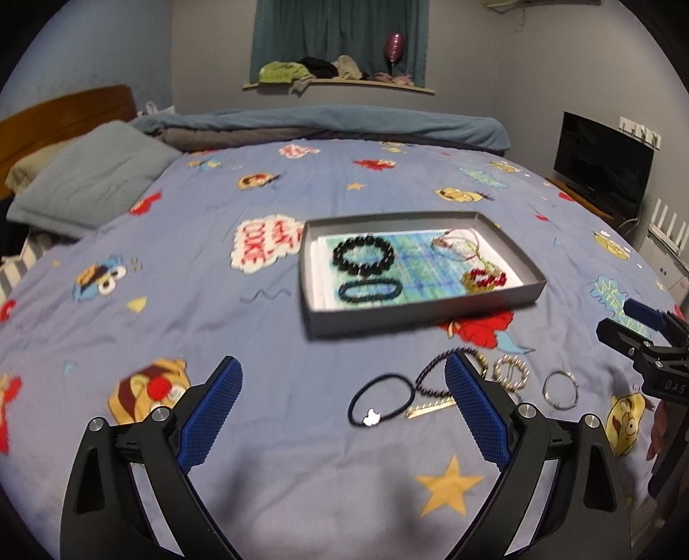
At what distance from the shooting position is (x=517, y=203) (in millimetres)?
550

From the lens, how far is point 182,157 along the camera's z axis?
82.1 cm

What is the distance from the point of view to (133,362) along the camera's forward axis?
20.8 centimetres

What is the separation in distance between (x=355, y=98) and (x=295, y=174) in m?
1.748

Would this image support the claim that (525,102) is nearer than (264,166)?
No

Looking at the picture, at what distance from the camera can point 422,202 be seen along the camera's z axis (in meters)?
0.515

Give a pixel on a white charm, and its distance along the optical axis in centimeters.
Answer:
(371,418), 19.2 centimeters

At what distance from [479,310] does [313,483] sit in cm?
23.8

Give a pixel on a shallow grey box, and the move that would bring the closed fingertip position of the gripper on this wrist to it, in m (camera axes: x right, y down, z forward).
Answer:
(426, 306), offset (0.081, -0.013, 0.119)

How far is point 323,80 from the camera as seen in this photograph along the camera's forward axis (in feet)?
5.544

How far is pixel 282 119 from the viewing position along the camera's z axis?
0.936 metres

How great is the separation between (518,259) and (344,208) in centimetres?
31.5

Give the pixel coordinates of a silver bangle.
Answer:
(560, 390)

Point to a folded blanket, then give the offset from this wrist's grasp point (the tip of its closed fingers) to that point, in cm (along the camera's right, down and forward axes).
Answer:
(327, 122), offset (-6.9, -72.0, 84.2)

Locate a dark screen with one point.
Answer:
[603,163]

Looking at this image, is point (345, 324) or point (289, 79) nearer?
point (345, 324)

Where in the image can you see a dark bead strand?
(433, 381)

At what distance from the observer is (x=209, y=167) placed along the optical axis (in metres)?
0.691

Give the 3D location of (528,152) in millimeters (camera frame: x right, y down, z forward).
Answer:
(1448, -1035, 1520)

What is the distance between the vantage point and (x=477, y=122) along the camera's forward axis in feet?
3.278

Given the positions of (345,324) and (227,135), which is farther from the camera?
(227,135)

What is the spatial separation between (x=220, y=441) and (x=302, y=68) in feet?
7.629

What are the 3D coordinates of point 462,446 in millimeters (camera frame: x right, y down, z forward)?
(92, 127, 164)
